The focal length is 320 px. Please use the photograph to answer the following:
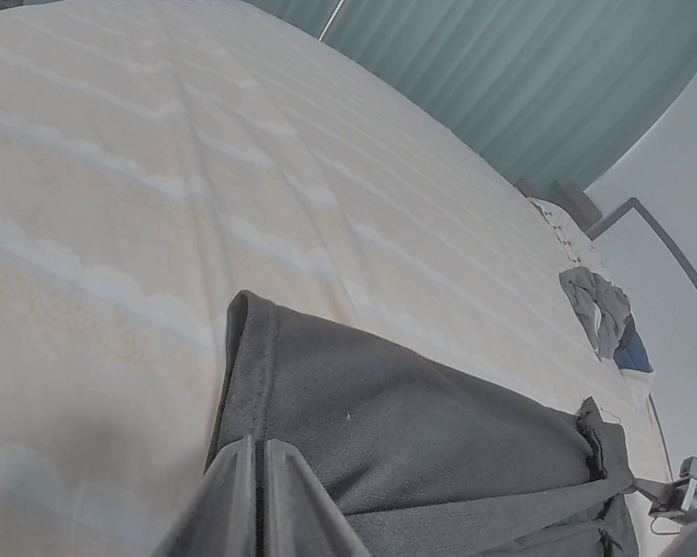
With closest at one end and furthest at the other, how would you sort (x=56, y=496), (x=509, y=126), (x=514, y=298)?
(x=56, y=496) < (x=514, y=298) < (x=509, y=126)

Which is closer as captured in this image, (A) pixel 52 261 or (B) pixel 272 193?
(A) pixel 52 261

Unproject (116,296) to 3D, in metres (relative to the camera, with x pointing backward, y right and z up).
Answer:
(-0.101, -0.089, -0.007)

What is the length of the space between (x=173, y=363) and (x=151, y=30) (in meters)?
0.423

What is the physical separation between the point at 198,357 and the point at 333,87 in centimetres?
55.4

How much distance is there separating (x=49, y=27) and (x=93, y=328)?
1.161ft

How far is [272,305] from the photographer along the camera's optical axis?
5.38 inches

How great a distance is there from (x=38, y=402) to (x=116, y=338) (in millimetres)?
37

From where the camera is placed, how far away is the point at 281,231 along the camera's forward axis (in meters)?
0.189

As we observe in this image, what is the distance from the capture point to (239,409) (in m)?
0.102

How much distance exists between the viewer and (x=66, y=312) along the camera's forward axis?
0.084 meters

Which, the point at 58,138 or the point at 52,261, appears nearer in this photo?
the point at 52,261

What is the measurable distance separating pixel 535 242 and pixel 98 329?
95.2 cm

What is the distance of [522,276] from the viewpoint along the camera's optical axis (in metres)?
0.511

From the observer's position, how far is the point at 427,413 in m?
0.161

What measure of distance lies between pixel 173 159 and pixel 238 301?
0.110 meters

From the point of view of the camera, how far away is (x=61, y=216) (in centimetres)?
10.1

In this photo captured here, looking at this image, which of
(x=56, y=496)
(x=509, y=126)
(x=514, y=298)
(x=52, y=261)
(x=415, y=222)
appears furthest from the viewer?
(x=509, y=126)

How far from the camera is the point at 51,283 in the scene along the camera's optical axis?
0.085 meters

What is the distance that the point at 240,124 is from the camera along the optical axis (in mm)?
239

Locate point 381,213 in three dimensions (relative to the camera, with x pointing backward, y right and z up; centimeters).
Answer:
(-29.4, 3.1, 5.9)

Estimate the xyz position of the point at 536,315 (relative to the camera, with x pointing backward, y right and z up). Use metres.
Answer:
(-0.447, 0.276, -0.050)
